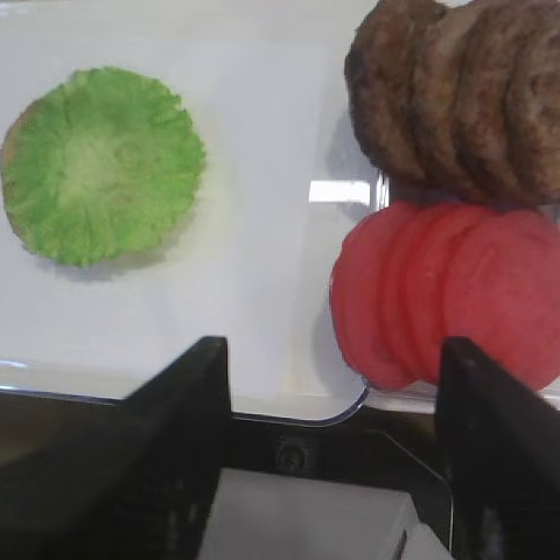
Measured along the approach axis, the fingertips are short of the brown patties seen at (512,96) by 13 centimeters.
Measured against the claw, the brown patties seen at (512,96) lies right.
On the wrist cam picture, the brown patties seen at (512,96) is away from where the fingers aim, vertically, by 5 centimeters up.
